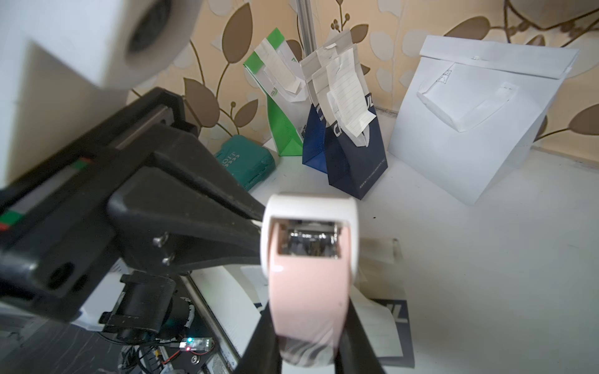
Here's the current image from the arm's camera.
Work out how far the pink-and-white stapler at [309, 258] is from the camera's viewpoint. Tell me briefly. Its depth is about 2.6 in.
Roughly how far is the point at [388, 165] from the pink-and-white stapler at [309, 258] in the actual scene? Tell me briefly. Just about 21.1 in.
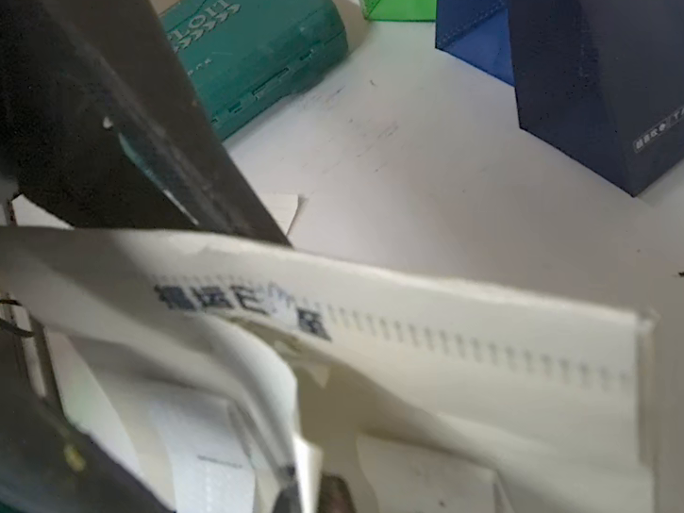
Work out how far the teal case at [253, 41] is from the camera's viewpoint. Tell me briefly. Its depth is about 20.3 in.
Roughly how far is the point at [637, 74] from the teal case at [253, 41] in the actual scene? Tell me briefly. Just about 11.7 in.
